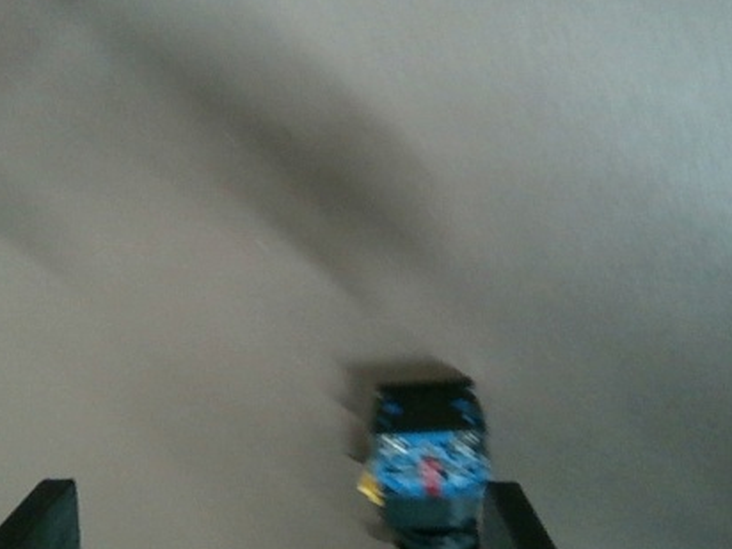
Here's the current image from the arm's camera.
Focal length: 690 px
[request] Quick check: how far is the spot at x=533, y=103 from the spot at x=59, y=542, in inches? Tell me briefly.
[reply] That's roughly 6.3 inches.
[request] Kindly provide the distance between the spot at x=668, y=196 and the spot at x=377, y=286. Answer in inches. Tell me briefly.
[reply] About 3.5 inches.
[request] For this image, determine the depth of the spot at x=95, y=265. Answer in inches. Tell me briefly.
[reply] Estimated at 8.9 inches.
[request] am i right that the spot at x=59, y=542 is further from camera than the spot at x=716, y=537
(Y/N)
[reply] N
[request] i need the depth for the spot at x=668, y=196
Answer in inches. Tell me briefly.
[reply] Looks like 8.0 inches.
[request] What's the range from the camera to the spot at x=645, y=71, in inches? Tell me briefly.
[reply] Somewhere near 7.4 inches.
